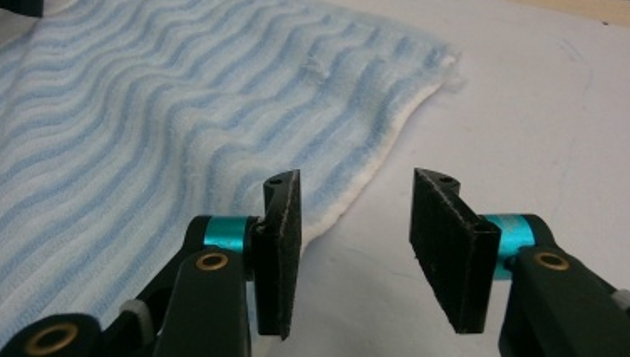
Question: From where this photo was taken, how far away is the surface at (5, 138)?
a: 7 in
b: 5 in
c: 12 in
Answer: a

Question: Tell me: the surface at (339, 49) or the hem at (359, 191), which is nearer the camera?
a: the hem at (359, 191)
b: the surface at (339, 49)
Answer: a

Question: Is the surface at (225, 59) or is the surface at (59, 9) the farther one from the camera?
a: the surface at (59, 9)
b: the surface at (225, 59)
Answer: a

